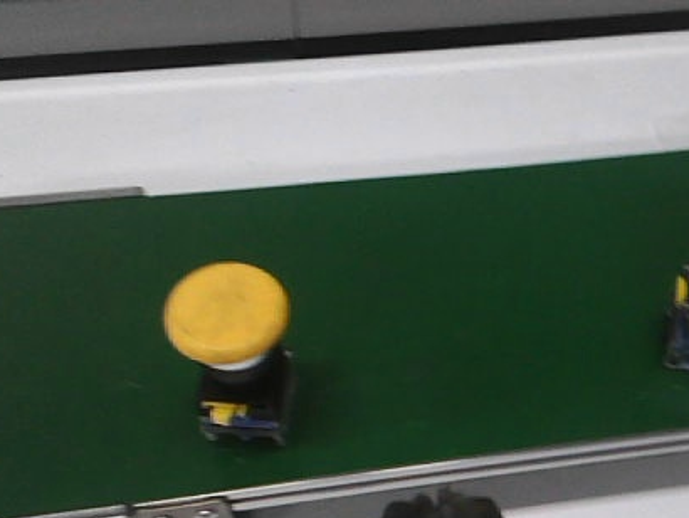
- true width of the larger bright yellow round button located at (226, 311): 41 millimeters.
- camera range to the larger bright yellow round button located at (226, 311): 281 millimeters.
